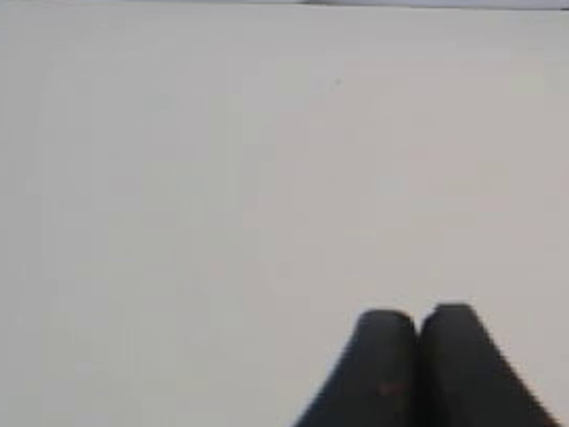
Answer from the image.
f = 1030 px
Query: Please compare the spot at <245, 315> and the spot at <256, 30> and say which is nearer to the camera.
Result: spot at <245, 315>
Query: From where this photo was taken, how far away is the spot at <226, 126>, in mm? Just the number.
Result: 539
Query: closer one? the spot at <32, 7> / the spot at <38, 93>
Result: spot at <38, 93>
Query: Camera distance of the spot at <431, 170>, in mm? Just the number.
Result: 490
